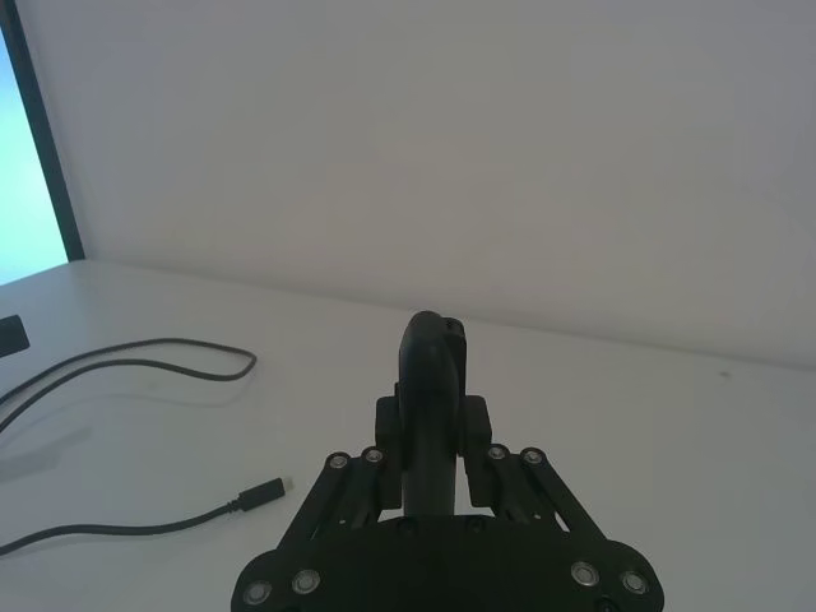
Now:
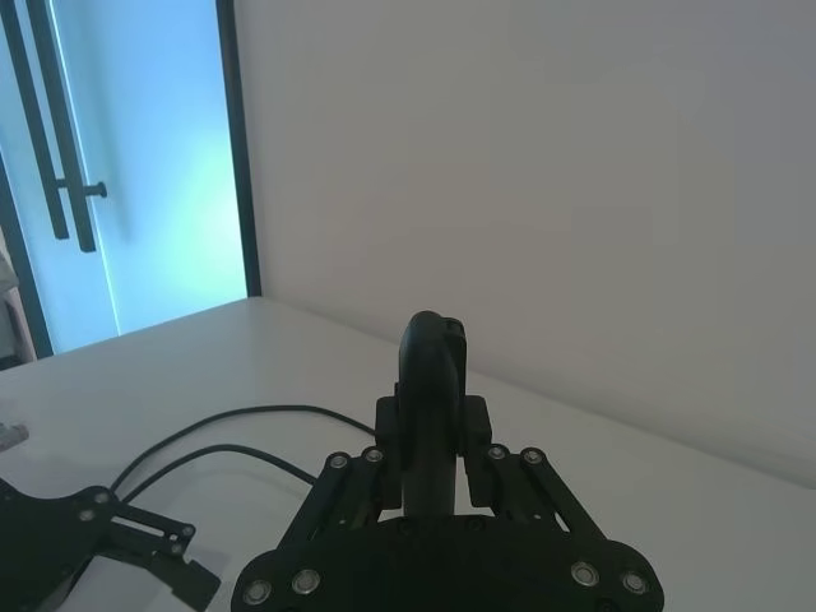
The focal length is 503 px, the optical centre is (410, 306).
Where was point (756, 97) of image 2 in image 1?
[488, 50]
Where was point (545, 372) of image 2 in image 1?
[368, 285]
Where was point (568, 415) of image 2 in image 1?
[389, 314]
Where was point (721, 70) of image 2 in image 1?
[463, 29]
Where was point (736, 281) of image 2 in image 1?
[493, 190]
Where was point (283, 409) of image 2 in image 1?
[137, 346]
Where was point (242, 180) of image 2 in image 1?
[42, 135]
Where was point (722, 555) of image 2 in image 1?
[496, 380]
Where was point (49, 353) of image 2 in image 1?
out of view
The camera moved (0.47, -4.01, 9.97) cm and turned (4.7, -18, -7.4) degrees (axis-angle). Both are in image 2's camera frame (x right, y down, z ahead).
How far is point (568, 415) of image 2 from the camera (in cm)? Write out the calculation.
In image 1: (389, 314)
Lens distortion: small
Without the rotation = (389, 314) rotated by (-4.7, 18, 7.4) degrees = (547, 364)
Shift in y = 364 - 415 = -51 px
Pixels from centre = 364 - 306 = 58 px
Depth = (focal length * move down - pixels from centre * move ahead) / shift = (503 * (-4.01) - 58 * 9.97) / (-51) = (-2017.03 - 578.26) / (-51) = -2595.29 / (-51) = 50.9 cm
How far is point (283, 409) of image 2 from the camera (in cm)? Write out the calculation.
In image 1: (137, 346)
Lens distortion: small
Without the rotation = (137, 346) rotated by (-4.7, 18, 7.4) degrees = (310, 359)
Shift in y = 359 - 409 = -50 px
Pixels from centre = 359 - 306 = 53 px
Depth = (focal length * move down - pixels from centre * move ahead) / shift = (503 * (-4.01) - 53 * 9.97) / (-50) = (-2017.03 - 528.41) / (-50) = -2545.44 / (-50) = 50.9 cm
